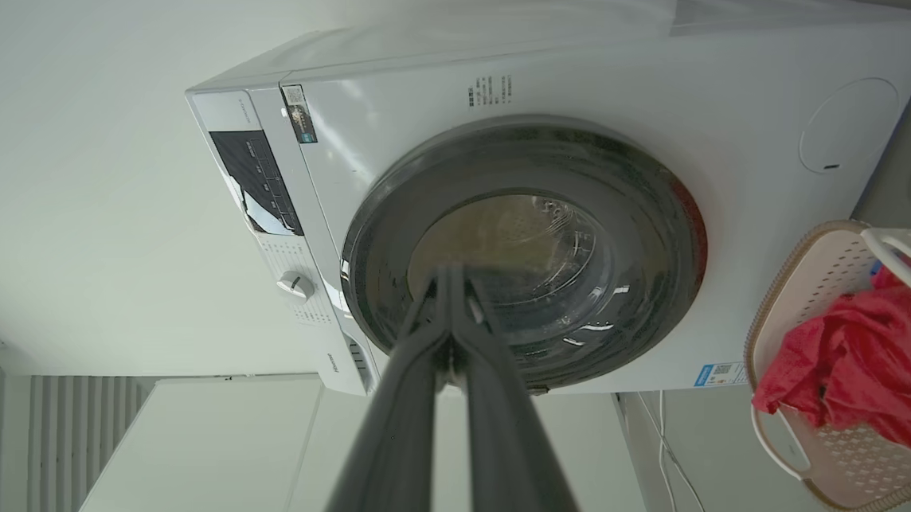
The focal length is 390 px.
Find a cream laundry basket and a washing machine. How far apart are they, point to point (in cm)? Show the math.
Cream laundry basket: at (864, 474), depth ≈ 42.4 cm
Washing machine: at (598, 146), depth ≈ 40.5 cm
Offset across the image ≈ 49.7 cm
Depth offset = 42.4 - 40.5 = 1.9 cm
Straight-line distance = √(offset across the image² + depth offset²) = √(49.7² + 1.9²) = 49.7 cm
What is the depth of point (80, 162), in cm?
115.7
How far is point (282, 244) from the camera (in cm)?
57.4
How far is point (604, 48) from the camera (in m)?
0.389
